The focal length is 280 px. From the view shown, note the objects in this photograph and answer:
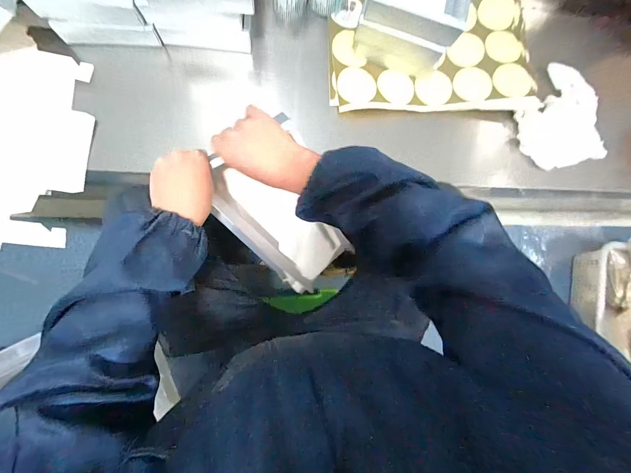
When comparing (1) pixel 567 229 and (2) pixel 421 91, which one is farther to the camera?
(1) pixel 567 229

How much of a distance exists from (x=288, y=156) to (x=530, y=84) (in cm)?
60.0

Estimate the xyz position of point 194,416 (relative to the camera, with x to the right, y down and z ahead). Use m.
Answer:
(-0.122, 0.181, 0.281)

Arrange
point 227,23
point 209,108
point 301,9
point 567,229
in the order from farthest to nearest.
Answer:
point 567,229
point 209,108
point 301,9
point 227,23

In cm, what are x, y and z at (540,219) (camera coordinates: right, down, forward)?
(81.6, -6.2, 102.4)

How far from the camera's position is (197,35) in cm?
51.6

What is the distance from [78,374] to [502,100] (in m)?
0.786

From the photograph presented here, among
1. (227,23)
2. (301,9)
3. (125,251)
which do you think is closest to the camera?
(125,251)

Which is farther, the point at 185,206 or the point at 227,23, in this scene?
the point at 227,23

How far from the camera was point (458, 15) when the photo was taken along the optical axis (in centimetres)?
47.8

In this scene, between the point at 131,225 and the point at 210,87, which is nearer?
the point at 131,225

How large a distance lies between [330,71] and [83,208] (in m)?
0.526

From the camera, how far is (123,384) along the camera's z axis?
256 mm

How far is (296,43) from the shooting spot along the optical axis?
23.35 inches

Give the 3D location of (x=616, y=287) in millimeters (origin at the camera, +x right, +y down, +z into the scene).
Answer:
(949, 160, 893)

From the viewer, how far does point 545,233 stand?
3.399ft

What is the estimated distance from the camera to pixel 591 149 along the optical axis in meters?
0.596

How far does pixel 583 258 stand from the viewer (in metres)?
0.973

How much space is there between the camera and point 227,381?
1.047 feet

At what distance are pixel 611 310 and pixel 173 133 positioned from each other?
1.342 meters

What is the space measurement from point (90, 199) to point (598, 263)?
141.9 centimetres

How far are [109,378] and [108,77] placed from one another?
535 millimetres

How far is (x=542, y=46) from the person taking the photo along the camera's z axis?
3.352 ft
